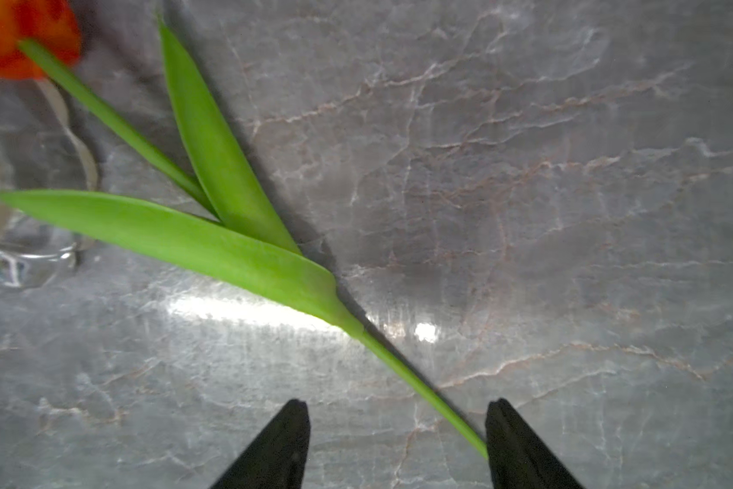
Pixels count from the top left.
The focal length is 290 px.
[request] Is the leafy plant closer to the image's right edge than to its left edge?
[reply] No
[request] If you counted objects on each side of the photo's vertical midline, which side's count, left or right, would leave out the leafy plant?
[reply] Right
